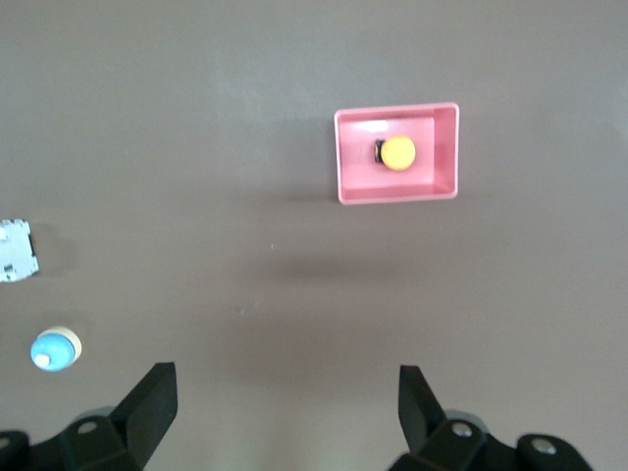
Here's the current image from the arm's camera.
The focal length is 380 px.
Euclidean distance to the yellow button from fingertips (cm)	34
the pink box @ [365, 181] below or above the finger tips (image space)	above
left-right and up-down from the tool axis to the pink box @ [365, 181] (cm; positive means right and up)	(+8, +9)
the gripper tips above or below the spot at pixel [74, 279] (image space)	below
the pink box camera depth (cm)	53
